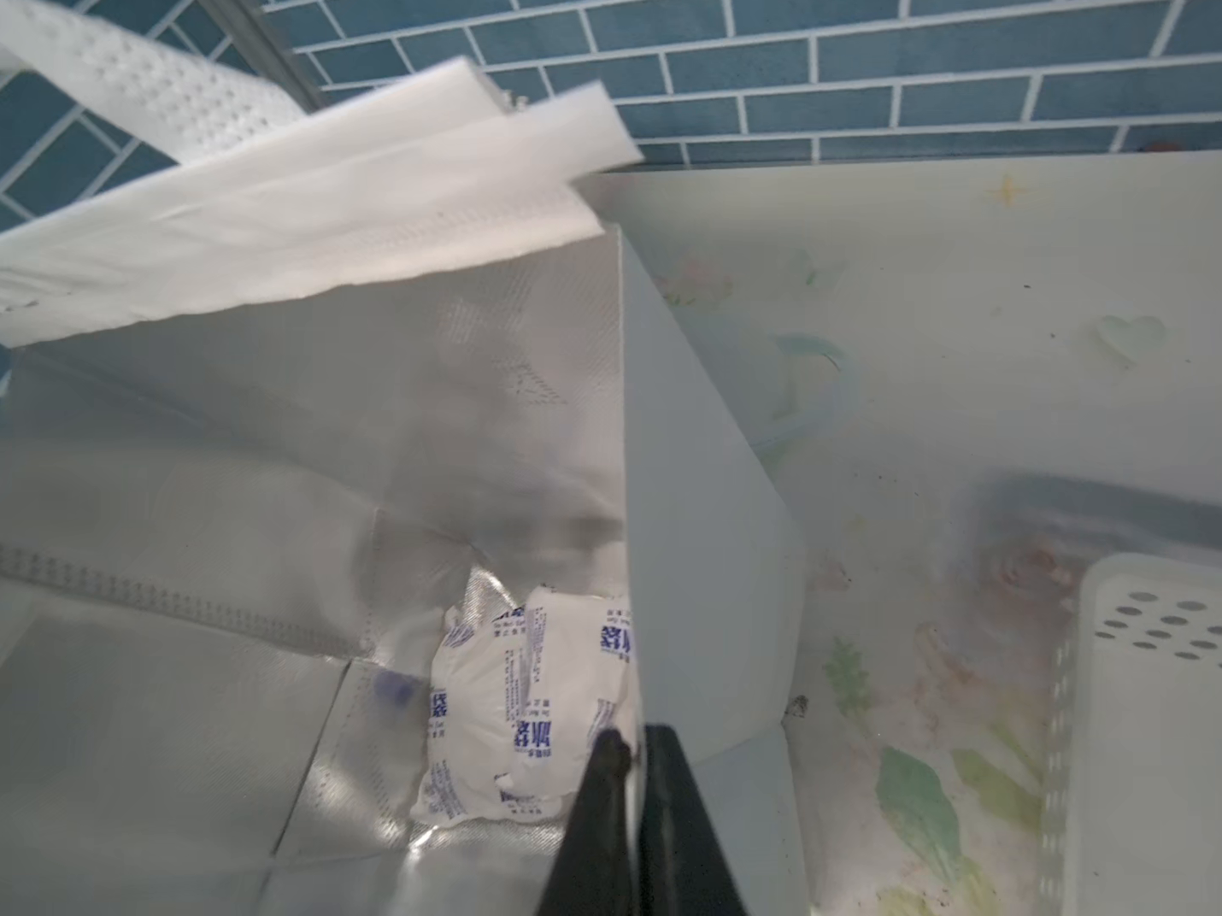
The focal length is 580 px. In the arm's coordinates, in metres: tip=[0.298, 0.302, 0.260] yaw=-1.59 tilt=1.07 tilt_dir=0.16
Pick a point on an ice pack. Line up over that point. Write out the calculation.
Ice pack: at (513, 707)
Spot straight below the gripper: (776, 800)
Gap right in the image: about -0.136 m
Gap up in the image: about 0.040 m
Image right, in the arm's axes = (cos(yaw), sin(yaw)) = (cos(-1.59), sin(-1.59)) = (-0.019, -1.000)
Image up, in the arm's axes = (-sin(yaw), cos(yaw)) = (1.000, -0.019)
Move = gap right * image right + gap up * image up = -0.136 * (-0.019, -1.000) + 0.040 * (1.000, -0.019) = (0.043, 0.135) m
Goal = tip + move = (0.298, 0.302) + (0.043, 0.135) = (0.341, 0.437) m
Length of the move = sqrt(0.043^2 + 0.135^2) = 0.142 m
Lined up already (within 0.02 m)? 0.142 >= 0.02, so no
